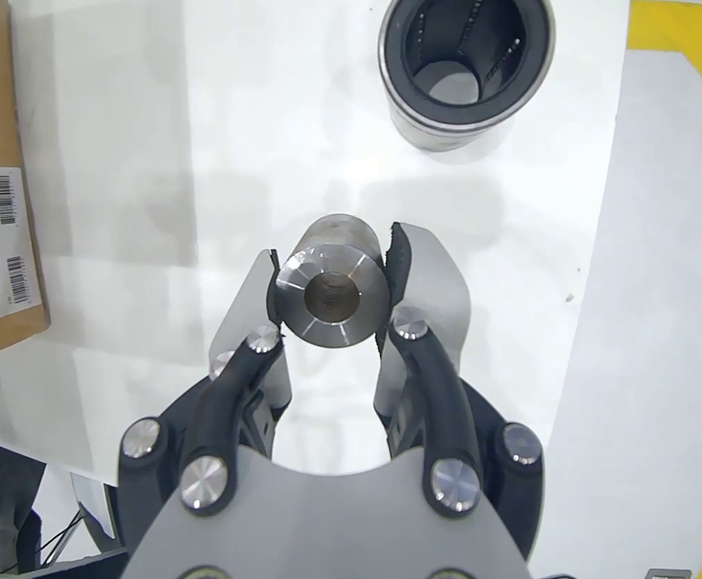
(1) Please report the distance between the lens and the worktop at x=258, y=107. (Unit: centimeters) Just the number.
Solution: 17.0
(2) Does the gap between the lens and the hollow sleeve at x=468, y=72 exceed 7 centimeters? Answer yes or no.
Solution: yes
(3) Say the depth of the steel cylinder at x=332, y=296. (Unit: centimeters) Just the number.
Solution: 10.6
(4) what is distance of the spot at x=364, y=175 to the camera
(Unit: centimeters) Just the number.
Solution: 17.1
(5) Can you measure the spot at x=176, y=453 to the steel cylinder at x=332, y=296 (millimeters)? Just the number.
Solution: 57
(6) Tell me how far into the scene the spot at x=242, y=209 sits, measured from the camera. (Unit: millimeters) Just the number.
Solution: 190
